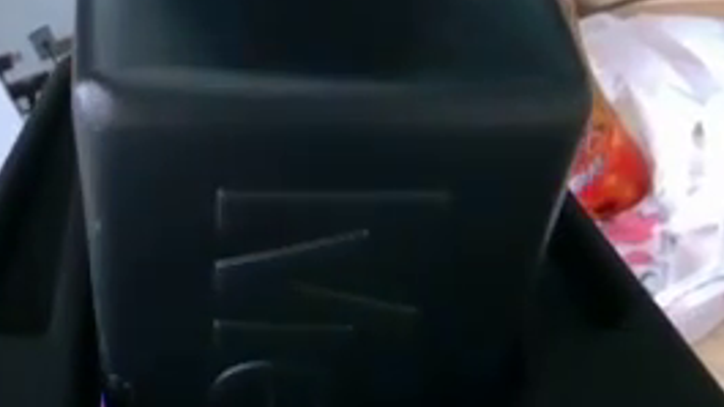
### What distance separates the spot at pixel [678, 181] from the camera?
approx. 22.1 inches

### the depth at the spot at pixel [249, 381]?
approx. 3.1 inches

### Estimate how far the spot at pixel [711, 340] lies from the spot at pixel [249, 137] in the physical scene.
approx. 17.4 inches

